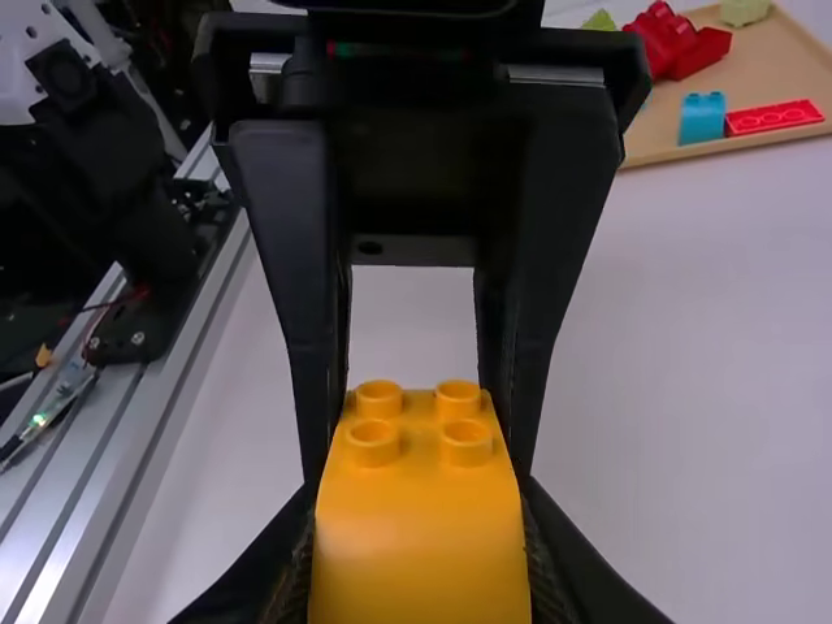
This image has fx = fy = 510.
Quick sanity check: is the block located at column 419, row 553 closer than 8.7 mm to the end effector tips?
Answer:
no
